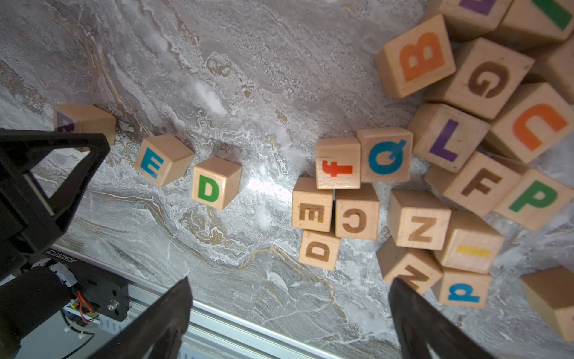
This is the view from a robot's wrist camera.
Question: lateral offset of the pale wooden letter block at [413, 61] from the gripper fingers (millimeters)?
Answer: For the pale wooden letter block at [413, 61]: 68 mm to the right.

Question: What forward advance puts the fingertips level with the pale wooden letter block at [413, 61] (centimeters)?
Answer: Looks like 6.3 cm.

